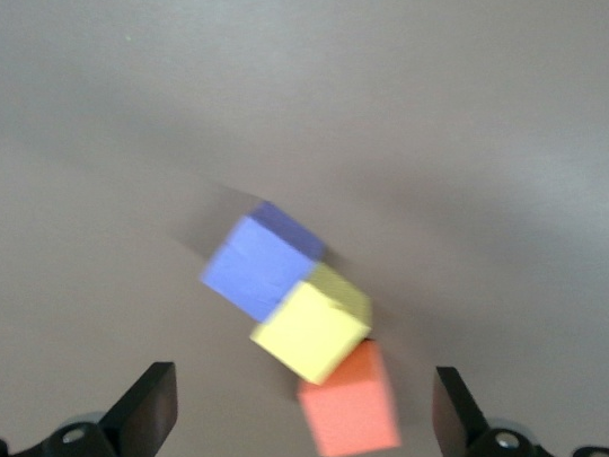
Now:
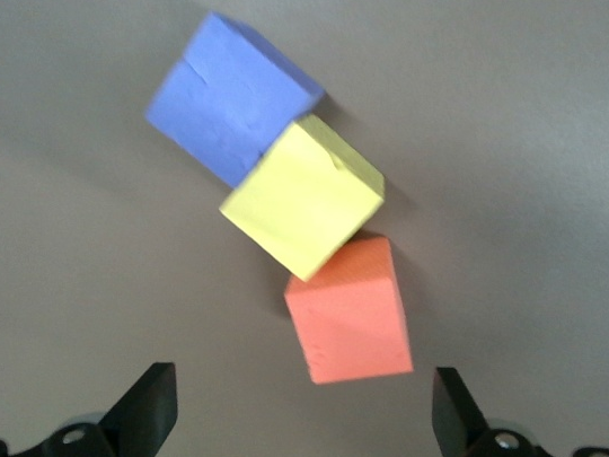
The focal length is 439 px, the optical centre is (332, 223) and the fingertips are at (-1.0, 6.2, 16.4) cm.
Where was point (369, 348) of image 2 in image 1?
[366, 430]
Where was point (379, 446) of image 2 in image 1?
out of view
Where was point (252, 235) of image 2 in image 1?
[274, 354]
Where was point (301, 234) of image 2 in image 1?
[311, 353]
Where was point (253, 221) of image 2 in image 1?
[275, 345]
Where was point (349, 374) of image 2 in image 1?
[352, 450]
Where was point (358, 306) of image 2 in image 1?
[357, 401]
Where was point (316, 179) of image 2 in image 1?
[320, 317]
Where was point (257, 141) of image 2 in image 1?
[278, 293]
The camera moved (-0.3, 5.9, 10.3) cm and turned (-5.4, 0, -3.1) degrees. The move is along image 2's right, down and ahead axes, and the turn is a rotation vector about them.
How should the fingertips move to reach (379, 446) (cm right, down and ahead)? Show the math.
In image 1: out of view, so can't triangulate
Estimated depth ≈ 34.8 cm
Right of the camera = (x − centre x) × depth ÷ focal length = (379 − 332) × 34.8 ÷ 439 = 3.7 cm
Down from the camera = (y − centre y) × depth ÷ focal length = (446 − 223) × 34.8 ÷ 439 = 17.7 cm
From the fingertips = (right, down, depth) − fingertips = (3.7, 17.7, 34.8) − (-1.0, 6.2, 16.4) = (4.7, 11.5, 18.4) cm
Between the fingers? no
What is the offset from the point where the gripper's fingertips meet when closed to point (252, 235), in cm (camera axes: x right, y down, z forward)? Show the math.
In image 1: (274, 354)
Lens distortion: small
Without the rotation = (274, 354) rotated by (5.4, 0, 3.1) degrees = (270, 307)
Shift in y = 307 − 235 = 72 px
Pixels from centre = 307 − 223 = 84 px
Depth = (focal length × move down − pixels from centre × move ahead) ÷ shift = (439 × 5.9 − 84 × 10.3) ÷ 72 = (2590.1 − 865.2) ÷ 72 = 1724.9 ÷ 72 = 24.0 cm
Right of the camera = (x − centre x) × depth ÷ focal length = (252 − 332) × 24.0 ÷ 439 = -4.4 cm
Down from the camera = (y − centre y) × depth ÷ focal length = (235 − 223) × 24.0 ÷ 439 = 0.7 cm
From the fingertips = (right, down, depth) − fingertips = (-4.4, 0.7, 24.0) − (-1.0, 6.2, 16.4) = (-3.4, -5.5, 7.6) cm
Between the fingers? no
